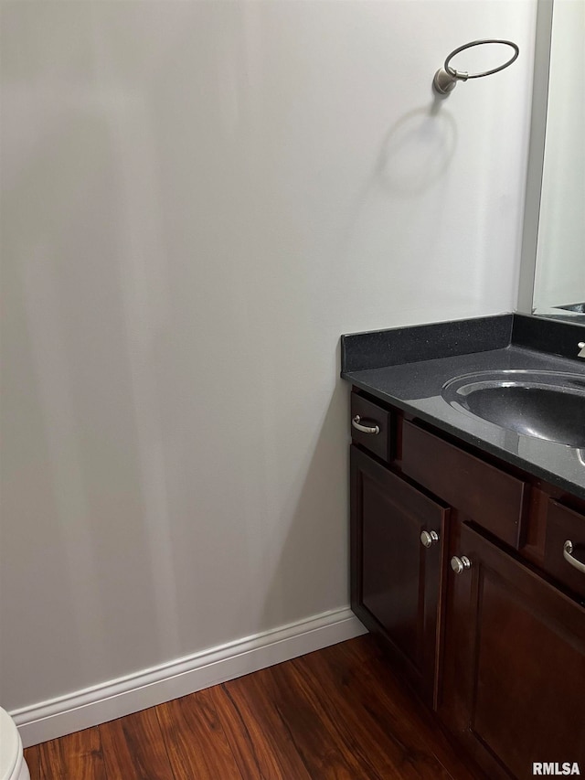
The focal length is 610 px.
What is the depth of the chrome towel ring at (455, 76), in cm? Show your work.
Endpoints: (432, 86), (517, 45)
True size ≈ 23.8 cm
Size in pixels = √((517 − 432)² + (86 − 45)²) = 94 px
Distance from the camera = focal length × true size / size in pixels = 610 × 23.8 / 94 = 154.4 cm
